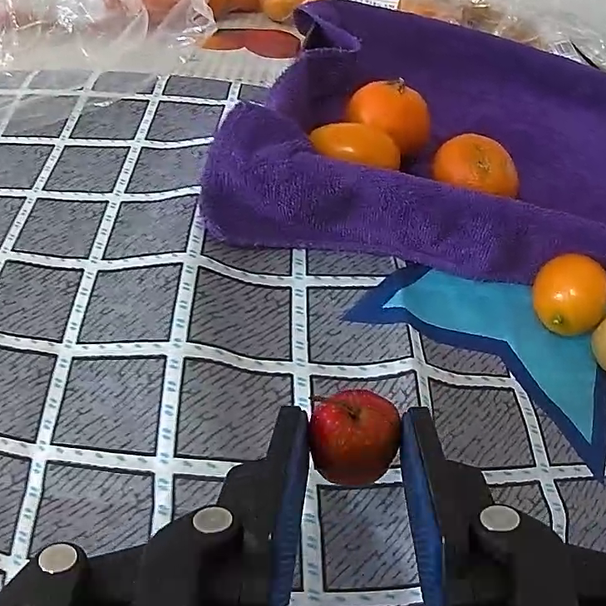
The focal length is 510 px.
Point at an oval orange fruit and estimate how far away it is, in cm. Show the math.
Position in the image: (391, 106)
Endpoints: (358, 90), (429, 133)
Apparent span = sqrt((429 - 358)^2 + (133 - 90)^2) = 83 px
True span: about 4.0 cm
Depth = focal length * true span / apparent span = 510 * 4.0 / 83 = 24.6 cm
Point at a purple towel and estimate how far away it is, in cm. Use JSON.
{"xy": [603, 151], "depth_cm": 31.3}
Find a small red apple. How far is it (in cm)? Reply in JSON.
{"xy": [353, 426], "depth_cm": 10.8}
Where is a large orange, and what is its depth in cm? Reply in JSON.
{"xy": [570, 290], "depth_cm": 19.0}
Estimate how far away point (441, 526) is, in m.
0.076
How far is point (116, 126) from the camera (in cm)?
23.4
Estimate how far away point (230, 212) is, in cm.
19.2
